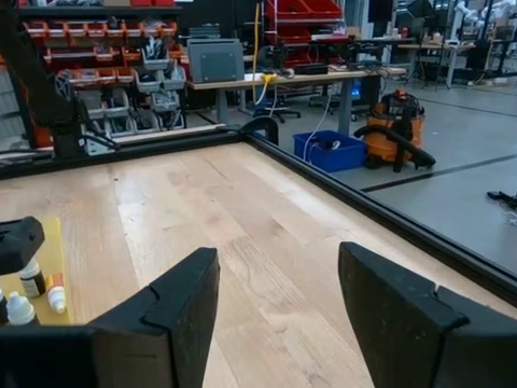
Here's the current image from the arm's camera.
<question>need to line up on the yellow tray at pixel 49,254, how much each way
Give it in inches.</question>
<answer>8 inches left, 5 inches down.</answer>
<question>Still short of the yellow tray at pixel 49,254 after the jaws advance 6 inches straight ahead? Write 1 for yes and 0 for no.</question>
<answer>1</answer>
